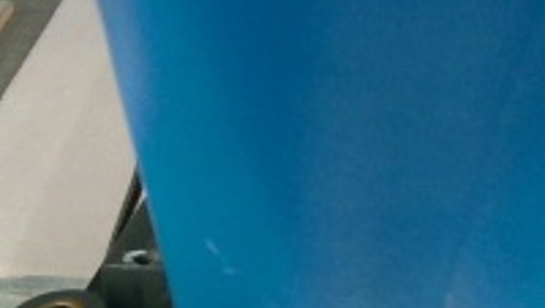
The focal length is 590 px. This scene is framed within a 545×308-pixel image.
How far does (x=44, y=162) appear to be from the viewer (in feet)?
3.825

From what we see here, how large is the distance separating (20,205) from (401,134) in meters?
1.149

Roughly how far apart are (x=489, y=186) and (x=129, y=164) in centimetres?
113.4

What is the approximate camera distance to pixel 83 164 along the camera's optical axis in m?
1.155

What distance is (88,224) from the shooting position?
104.7 centimetres

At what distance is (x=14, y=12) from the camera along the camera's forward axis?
1.550 meters

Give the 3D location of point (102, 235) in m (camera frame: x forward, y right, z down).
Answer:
(1.028, -0.293, 0.142)

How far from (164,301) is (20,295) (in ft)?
1.066

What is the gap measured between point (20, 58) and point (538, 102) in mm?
1507

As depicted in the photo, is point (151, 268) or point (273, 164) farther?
point (151, 268)

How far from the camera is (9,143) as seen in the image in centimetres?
121.3

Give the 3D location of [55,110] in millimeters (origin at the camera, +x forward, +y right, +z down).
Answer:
(1272, -456, -91)

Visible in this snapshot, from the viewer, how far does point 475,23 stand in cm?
4.0

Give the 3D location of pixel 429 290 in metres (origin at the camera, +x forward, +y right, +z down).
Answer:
(0.057, 0.015, 0.013)

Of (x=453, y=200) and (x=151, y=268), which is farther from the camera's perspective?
(x=151, y=268)

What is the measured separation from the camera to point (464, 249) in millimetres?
54

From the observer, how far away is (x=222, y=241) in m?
0.058

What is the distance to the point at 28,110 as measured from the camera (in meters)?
1.277

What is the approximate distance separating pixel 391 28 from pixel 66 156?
120.5 cm

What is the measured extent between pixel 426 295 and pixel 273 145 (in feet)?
0.074
